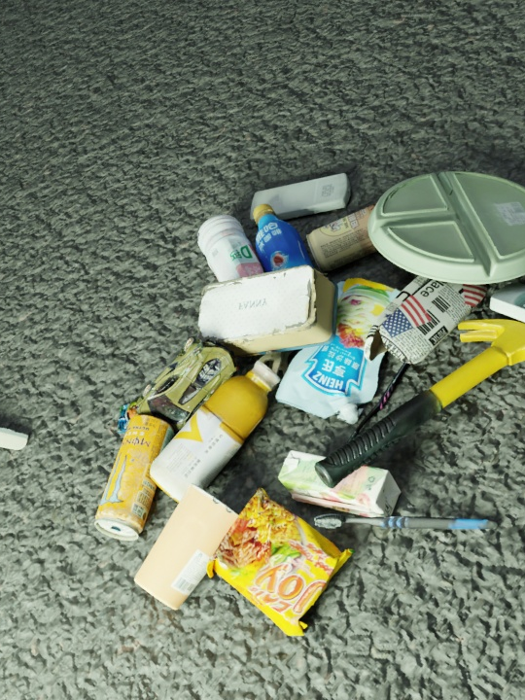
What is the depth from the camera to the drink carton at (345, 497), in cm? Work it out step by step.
Opposite edges: (278, 473), (398, 497)
True size across the view ≈ 13.3 cm
Apparent size = √((398 − 278)² + (497 − 473)²) = 122 px
Focal length ≈ 890 px
Depth = focal length × true size ÷ apparent size = 890 × 13.3 ÷ 122 = 97.0 cm
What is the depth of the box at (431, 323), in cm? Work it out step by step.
Opposite edges: (366, 351), (487, 288)
True size across the view ≈ 15.9 cm
Apparent size = √((487 − 366)² + (351 − 288)²) = 136 px
Depth = focal length × true size ÷ apparent size = 890 × 15.9 ÷ 136 = 104.1 cm
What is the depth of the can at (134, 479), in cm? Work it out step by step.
Opposite edges: (156, 417), (113, 538)
True size across the view ≈ 15.6 cm
Apparent size = √((156 − 113)² + (538 − 417)²) = 128 px
Depth = focal length × true size ÷ apparent size = 890 × 15.6 ÷ 128 = 108.5 cm
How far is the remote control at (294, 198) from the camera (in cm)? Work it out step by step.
Opposite edges: (251, 210), (349, 189)
True size across the view ≈ 14.6 cm
Apparent size = √((349 − 251)² + (210 − 189)²) = 100 px
Depth = focal length × true size ÷ apparent size = 890 × 14.6 ÷ 100 = 129.9 cm
